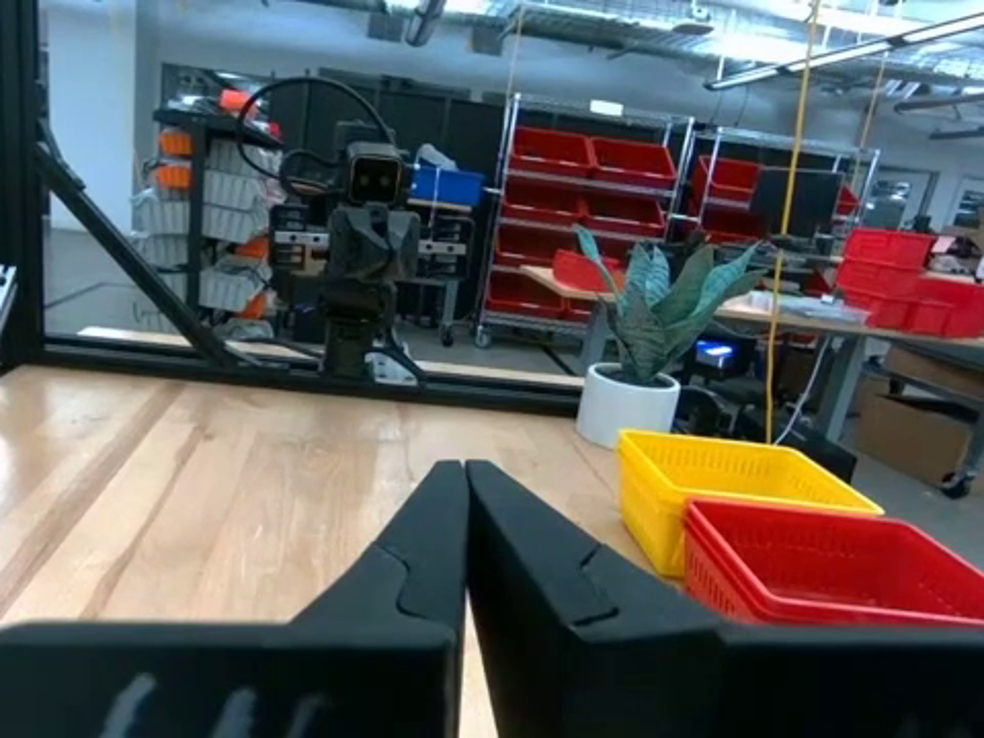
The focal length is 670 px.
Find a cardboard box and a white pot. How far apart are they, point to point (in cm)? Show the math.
Cardboard box: at (915, 431), depth ≈ 312.1 cm
White pot: at (620, 406), depth ≈ 68.5 cm
Difference across the image ≈ 223.8 cm
Depth difference = 312.1 − 68.5 = 243.6 cm
Straight-line distance = √(difference across the image² + depth difference²) = √(223.8² + 243.6²) = 330.8 cm
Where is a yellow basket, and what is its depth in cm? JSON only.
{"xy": [784, 474], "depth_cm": 53.5}
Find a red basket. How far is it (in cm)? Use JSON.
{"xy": [788, 566], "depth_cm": 43.0}
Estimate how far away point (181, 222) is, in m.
2.592
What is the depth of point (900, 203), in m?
4.681
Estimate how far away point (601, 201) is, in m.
4.273
